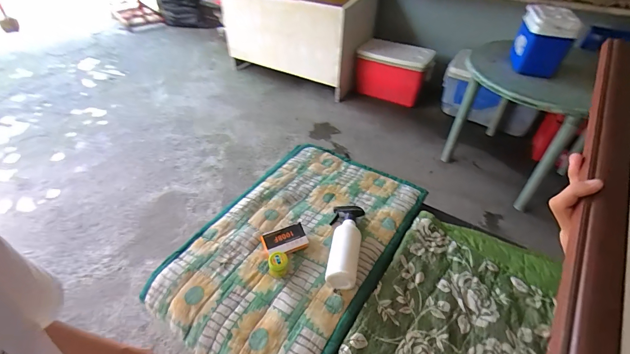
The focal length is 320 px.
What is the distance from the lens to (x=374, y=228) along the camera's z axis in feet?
2.841

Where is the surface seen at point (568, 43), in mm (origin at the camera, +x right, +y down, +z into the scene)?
(1303, -688, 1658)

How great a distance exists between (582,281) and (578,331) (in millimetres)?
43

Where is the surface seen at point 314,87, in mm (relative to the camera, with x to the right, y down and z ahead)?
(-2, -794, 2853)

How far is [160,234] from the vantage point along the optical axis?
5.819ft

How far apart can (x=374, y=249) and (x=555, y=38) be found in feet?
5.392

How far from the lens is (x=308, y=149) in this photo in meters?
1.109

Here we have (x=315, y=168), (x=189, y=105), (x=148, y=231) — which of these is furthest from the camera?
(x=189, y=105)

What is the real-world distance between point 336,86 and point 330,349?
2.384 m

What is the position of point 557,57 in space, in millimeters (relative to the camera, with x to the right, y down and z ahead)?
(1309, -646, 1746)

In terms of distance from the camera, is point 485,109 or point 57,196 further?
point 485,109

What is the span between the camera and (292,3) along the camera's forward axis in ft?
8.239

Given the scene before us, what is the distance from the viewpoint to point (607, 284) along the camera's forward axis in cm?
26.3

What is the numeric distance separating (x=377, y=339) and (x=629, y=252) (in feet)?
1.624

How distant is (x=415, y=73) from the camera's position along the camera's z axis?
2529 millimetres

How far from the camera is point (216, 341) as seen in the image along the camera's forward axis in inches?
26.90

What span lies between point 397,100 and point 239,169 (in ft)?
4.696

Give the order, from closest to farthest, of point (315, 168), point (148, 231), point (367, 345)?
point (367, 345) < point (315, 168) < point (148, 231)

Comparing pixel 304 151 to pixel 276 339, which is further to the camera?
pixel 304 151

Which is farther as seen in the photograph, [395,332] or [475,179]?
[475,179]

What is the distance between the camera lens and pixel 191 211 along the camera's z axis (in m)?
1.909

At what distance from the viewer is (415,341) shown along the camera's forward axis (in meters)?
0.666

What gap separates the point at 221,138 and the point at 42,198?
1142 mm
